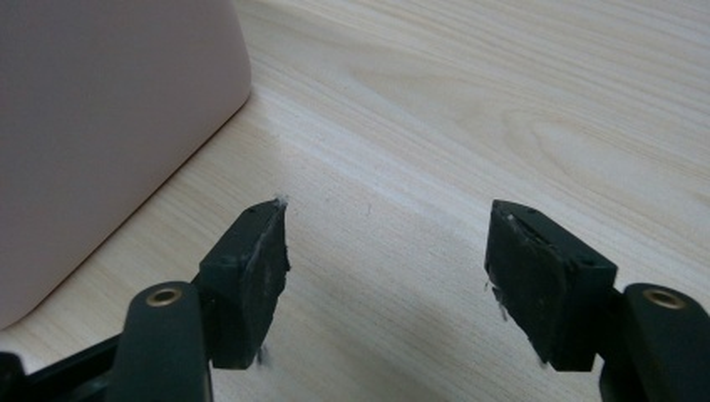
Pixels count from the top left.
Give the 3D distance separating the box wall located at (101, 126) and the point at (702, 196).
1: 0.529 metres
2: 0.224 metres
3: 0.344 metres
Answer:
2
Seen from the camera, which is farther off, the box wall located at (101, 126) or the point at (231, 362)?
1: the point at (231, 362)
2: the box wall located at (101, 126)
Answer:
2
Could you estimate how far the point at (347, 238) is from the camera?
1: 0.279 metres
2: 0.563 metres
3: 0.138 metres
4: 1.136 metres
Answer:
3
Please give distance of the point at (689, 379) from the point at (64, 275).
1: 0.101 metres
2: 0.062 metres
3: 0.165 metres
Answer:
3
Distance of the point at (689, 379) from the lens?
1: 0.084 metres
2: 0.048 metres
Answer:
2
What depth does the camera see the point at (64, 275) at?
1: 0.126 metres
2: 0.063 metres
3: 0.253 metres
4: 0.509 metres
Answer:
1
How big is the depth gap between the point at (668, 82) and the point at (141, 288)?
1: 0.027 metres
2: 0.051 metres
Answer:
2
